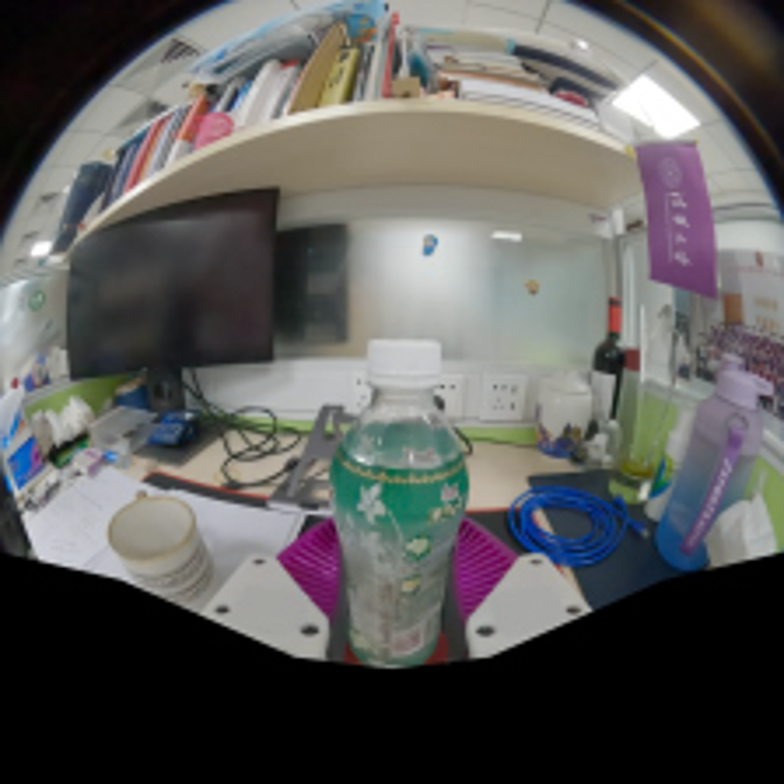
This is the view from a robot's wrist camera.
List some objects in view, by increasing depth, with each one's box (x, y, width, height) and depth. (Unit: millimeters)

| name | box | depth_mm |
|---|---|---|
| white paper | [84, 486, 220, 126] | 274 |
| blue cable coil | [508, 486, 140, 81] | 276 |
| white jar | [536, 371, 56, 87] | 414 |
| wine bottle | [592, 298, 31, 122] | 428 |
| black cable | [182, 368, 119, 122] | 572 |

